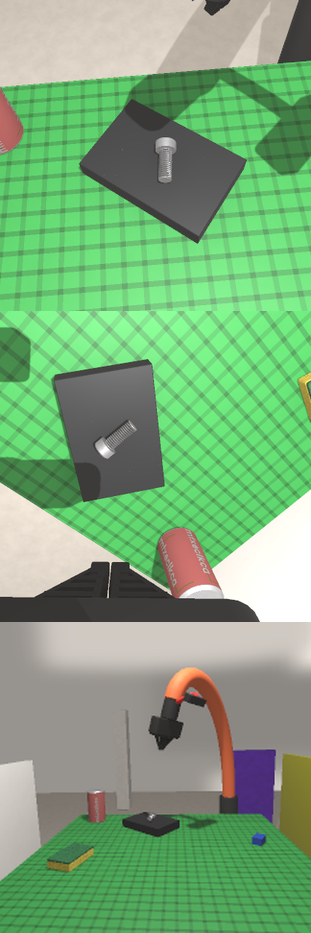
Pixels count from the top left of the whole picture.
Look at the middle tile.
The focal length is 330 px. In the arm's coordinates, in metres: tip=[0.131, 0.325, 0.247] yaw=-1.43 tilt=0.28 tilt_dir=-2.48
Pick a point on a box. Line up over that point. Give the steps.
Box: pixel (103, 414)
Going straight down, the gripper lands at: (93, 414)
Error right in the picture ≈ 0.012 m
Error up in the picture ≈ -0.002 m
Picture right, in the arm's axes = (cos(yaw), sin(yaw)) = (cos(-1.43), sin(-1.43)) = (0.140, -0.990)
Picture up, in the arm's axes = (-sin(yaw), cos(yaw)) = (0.990, 0.140)
Move = error right * picture right + error up * picture up = 0.012 * (0.140, -0.990) + (-0.002) * (0.990, 0.140) = (0.000, -0.012) m
Goal = tip + move = (0.131, 0.325) + (0.000, -0.012) = (0.131, 0.313) m
Length of the move = sqrt(0.000^2 + (-0.012)^2) = 0.012 m
Already lined up (within 0.02 m)? 0.012 < 0.02, so yes
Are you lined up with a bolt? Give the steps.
Bolt: pixel (114, 440)
Going straight down, the gripper lands at: (93, 414)
Error right in the picture ≈ 0.023 m
Error up in the picture ≈ -0.029 m
Picture right, in the arm's axes = (cos(yaw), sin(yaw)) = (cos(-1.43), sin(-1.43)) = (0.140, -0.990)
Picture up, in the arm's axes = (-sin(yaw), cos(yaw)) = (0.990, 0.140)
Move = error right * picture right + error up * picture up = 0.023 * (0.140, -0.990) + (-0.029) * (0.990, 0.140) = (-0.025, -0.027) m
Goal = tip + move = (0.131, 0.325) + (-0.025, -0.027) = (0.106, 0.298) m
Length of the move = sqrt((-0.025)^2 + (-0.027)^2) = 0.037 m
Lined up (within 0.02 m)? 0.037 >= 0.02, so no
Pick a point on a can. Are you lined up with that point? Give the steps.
Can: pixel (187, 566)
Going straight down, the gripper lands at: (93, 414)
Error right in the picture ≈ 0.119 m
Error up in the picture ≈ -0.208 m
Picture right, in the arm's axes = (cos(yaw), sin(yaw)) = (cos(-1.43), sin(-1.43)) = (0.140, -0.990)
Picture up, in the arm's axes = (-sin(yaw), cos(yaw)) = (0.990, 0.140)
Move = error right * picture right + error up * picture up = 0.119 * (0.140, -0.990) + (-0.208) * (0.990, 0.140) = (-0.189, -0.147) m
Goal = tip + move = (0.131, 0.325) + (-0.189, -0.147) = (-0.058, 0.178) m
Length of the move = sqrt((-0.189)^2 + (-0.147)^2) = 0.239 m
Lined up (within 0.02 m)? 0.239 >= 0.02, so no
